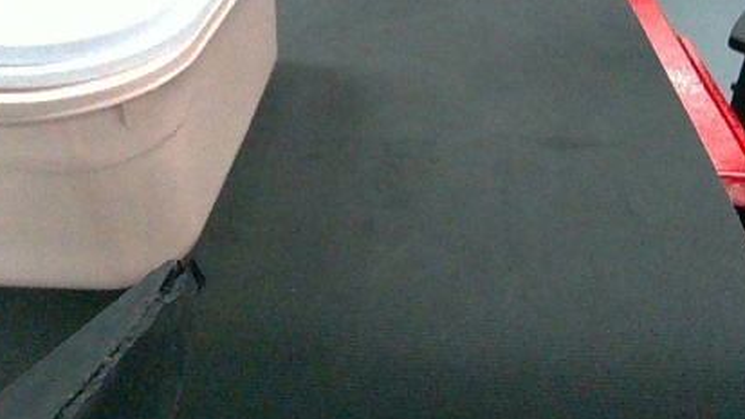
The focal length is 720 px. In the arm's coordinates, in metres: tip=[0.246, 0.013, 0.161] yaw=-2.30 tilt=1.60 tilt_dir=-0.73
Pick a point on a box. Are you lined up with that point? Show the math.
Box: at (67, 138)
Where the gripper would land if lowered straight down: below the image
Offset right in the image ≈ -0.162 m
Offset up in the image ≈ 0.185 m
Image right, in the arm's axes = (cos(yaw), sin(yaw)) = (cos(-2.30), sin(-2.30)) = (-0.666, -0.746)
Image up, in the arm's axes = (-sin(yaw), cos(yaw)) = (0.746, -0.666)
Move = offset right × image right + offset up × image up = -0.162 × (-0.666, -0.746) + 0.185 × (0.746, -0.666) = (0.246, -0.002) m
Goal = tip + move = (0.246, 0.013) + (0.246, -0.002) = (0.492, 0.011) m
Distance to move = √(0.246² + (-0.002)²) = 0.246 m
Lined up (within 0.02 m)? 0.246 ≥ 0.02, so no
